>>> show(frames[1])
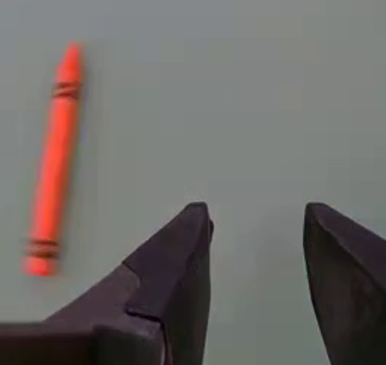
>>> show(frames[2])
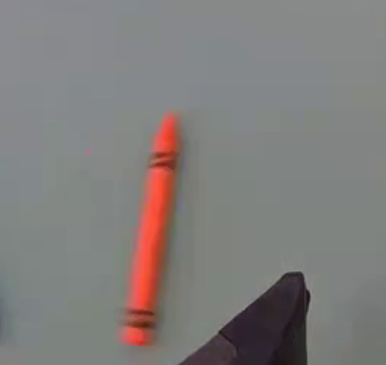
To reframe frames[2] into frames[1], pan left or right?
right

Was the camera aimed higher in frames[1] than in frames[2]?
no

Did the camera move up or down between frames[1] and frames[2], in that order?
up

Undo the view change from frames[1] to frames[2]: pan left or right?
right

